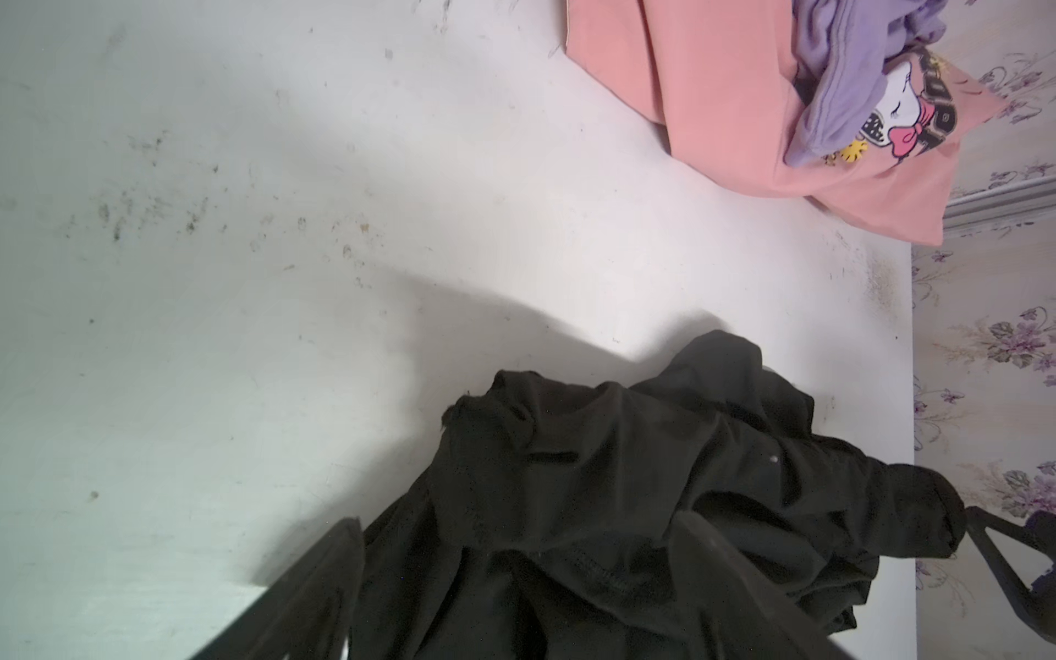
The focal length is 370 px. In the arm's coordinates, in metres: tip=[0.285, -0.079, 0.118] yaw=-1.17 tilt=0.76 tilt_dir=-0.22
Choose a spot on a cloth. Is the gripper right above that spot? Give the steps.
Cloth: pixel (496, 585)
Spot straight below the gripper: (438, 479)
Offset right in the picture ~ 0.034 m
Offset up in the picture ~ -0.051 m
Picture right, in the arm's axes = (cos(yaw), sin(yaw)) = (cos(-1.17), sin(-1.17)) = (0.390, -0.921)
Picture up, in the arm's axes = (-sin(yaw), cos(yaw)) = (0.921, 0.390)
Move = offset right * picture right + offset up * picture up = 0.034 * (0.390, -0.921) + (-0.051) * (0.921, 0.390) = (-0.034, -0.051) m
Target = tip + move = (0.285, -0.079) + (-0.034, -0.051) = (0.251, -0.130) m
Distance to move = sqrt((-0.034)**2 + (-0.051)**2) = 0.061 m
Lined up (within 0.02 m)? 0.061 >= 0.02, so no
